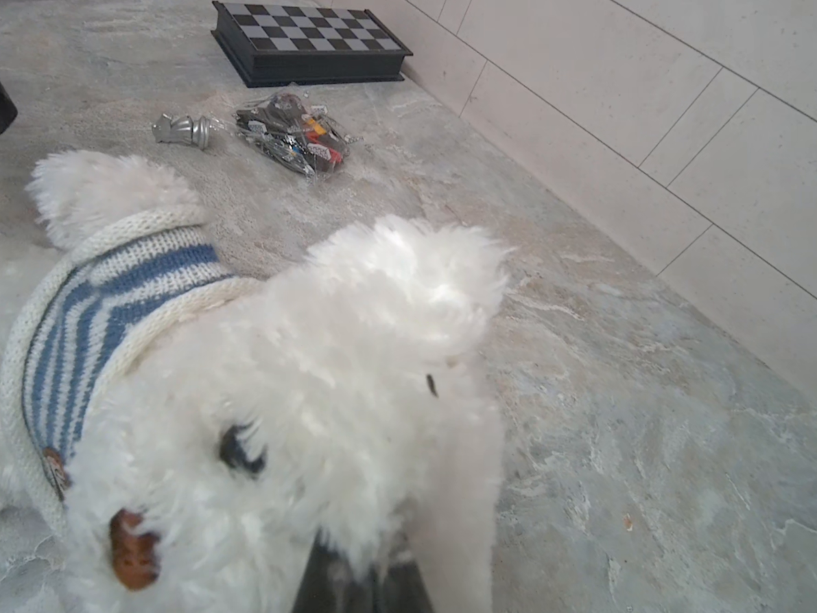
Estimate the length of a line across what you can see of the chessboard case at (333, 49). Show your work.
True size: about 26.1 cm
Edges: (218, 43), (412, 54)
Apparent size = sqrt((412 - 218)^2 + (54 - 43)^2) = 194 px
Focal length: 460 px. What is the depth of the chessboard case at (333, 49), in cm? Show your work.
Distance = focal length * true size / apparent size = 460 * 26.1 / 194 = 61.9 cm
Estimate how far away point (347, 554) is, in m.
0.07
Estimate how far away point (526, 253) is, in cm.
50.5
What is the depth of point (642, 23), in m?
0.50
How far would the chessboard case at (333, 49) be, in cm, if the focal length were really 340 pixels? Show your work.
Distance = focal length * true size / apparent size = 340 * 26.1 / 194 = 45.7 cm
